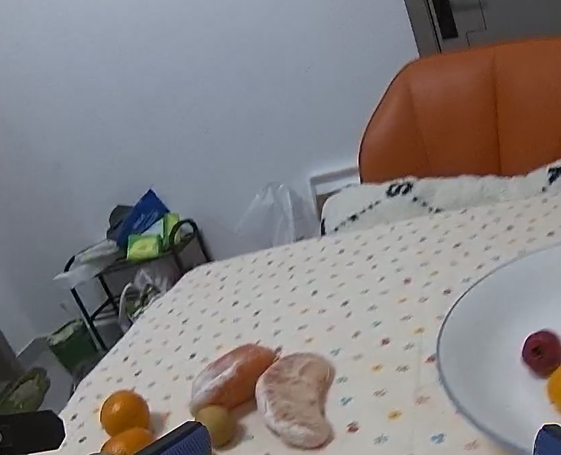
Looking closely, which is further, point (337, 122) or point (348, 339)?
point (337, 122)

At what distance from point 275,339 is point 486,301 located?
0.19 meters

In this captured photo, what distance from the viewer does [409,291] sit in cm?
40.9

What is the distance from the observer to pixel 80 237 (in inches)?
91.10

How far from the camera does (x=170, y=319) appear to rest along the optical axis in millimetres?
537

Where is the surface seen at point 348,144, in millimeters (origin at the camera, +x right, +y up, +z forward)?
(240, 304, 1809)

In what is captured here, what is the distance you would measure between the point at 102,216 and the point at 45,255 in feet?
1.60

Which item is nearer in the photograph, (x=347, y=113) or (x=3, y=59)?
(x=347, y=113)

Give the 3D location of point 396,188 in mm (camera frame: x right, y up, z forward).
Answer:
(193, 68, 837)

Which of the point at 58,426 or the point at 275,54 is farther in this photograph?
the point at 275,54

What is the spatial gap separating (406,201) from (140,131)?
4.876ft

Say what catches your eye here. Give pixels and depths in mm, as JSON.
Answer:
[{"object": "orange chair", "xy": [495, 110], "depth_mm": 812}, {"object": "segments", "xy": [295, 401], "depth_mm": 300}]

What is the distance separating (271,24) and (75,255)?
140.3cm

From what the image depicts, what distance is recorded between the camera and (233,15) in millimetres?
1745

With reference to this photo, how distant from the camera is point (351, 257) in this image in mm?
519

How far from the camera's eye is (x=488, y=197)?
0.74 meters

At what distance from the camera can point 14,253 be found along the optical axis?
2.49m

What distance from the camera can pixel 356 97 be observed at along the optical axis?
5.700 ft
